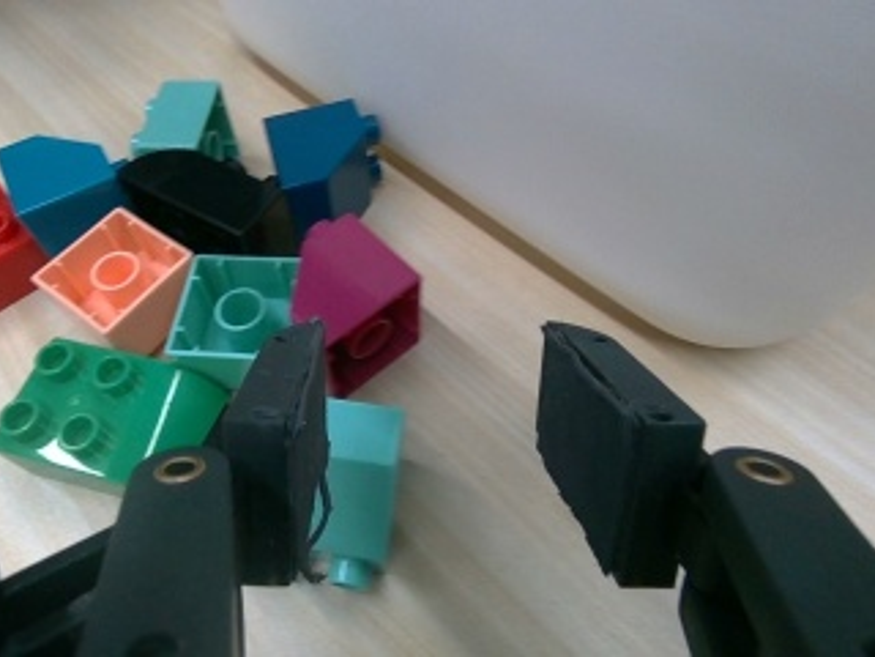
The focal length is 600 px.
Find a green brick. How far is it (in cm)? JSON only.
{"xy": [97, 411], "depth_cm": 14.3}
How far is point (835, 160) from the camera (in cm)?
10.2
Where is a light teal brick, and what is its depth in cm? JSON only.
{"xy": [367, 474], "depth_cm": 9.7}
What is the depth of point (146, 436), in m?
0.141
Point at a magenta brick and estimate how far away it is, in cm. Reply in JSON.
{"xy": [356, 294], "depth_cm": 14.3}
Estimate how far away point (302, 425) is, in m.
0.075
